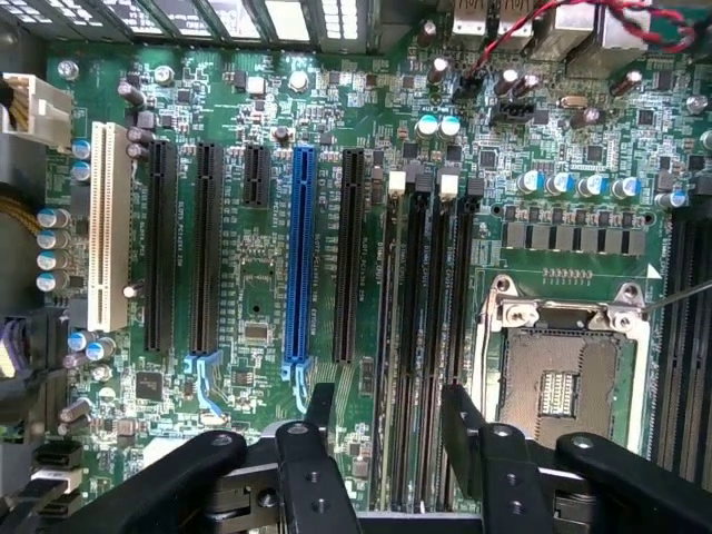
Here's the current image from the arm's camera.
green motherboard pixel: (257,302)
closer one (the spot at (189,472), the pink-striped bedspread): No pink-striped bedspread in view.
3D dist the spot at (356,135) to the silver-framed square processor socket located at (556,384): 140 mm.
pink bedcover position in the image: Not in this picture.
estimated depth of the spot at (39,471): 193 mm.
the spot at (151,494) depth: 80 mm.
